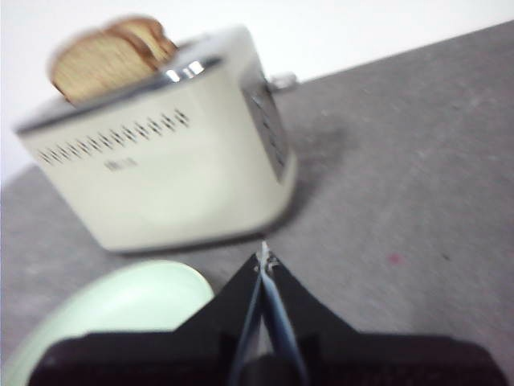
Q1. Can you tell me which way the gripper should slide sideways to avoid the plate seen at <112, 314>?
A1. Right

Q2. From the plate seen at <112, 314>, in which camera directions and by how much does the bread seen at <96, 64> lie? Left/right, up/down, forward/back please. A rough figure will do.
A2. Left 3 millimeters, up 232 millimeters, back 29 millimeters

